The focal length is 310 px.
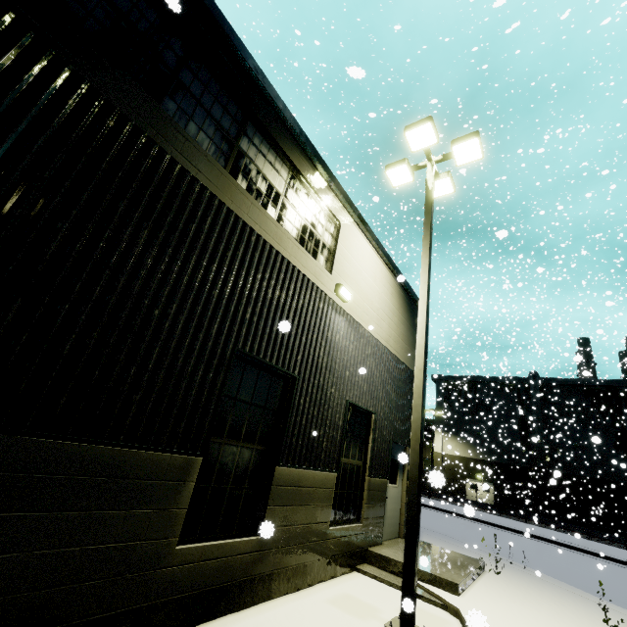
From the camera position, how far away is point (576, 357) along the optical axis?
27.3 ft

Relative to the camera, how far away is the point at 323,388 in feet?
21.3

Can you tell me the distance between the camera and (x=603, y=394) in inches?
1432

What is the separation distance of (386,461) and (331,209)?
270 inches

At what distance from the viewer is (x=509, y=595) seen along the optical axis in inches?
269

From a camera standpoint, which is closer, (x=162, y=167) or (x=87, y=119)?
(x=87, y=119)

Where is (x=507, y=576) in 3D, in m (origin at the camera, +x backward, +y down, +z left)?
(-8.25, 6.92, -5.12)

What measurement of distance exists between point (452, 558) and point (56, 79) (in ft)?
38.2

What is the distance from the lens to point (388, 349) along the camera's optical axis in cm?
941

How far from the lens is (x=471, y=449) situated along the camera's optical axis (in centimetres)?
4138

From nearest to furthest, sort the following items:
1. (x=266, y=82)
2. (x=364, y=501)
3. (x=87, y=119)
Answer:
(x=87, y=119) < (x=266, y=82) < (x=364, y=501)

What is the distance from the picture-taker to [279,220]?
604cm

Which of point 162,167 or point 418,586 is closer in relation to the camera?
point 162,167

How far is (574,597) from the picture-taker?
7645mm

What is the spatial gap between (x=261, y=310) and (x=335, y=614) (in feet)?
15.9

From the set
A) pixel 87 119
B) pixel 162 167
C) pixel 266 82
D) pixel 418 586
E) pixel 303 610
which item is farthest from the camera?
pixel 418 586

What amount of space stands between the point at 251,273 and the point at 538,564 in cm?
1529

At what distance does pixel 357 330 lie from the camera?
25.9ft

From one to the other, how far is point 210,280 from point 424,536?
12.1m

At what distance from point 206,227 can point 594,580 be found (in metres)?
16.9

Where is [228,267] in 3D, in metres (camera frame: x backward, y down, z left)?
(-4.74, -0.69, 1.28)

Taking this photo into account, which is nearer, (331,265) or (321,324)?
(321,324)

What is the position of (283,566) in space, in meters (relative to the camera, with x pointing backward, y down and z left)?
(-5.13, 4.15, 0.49)
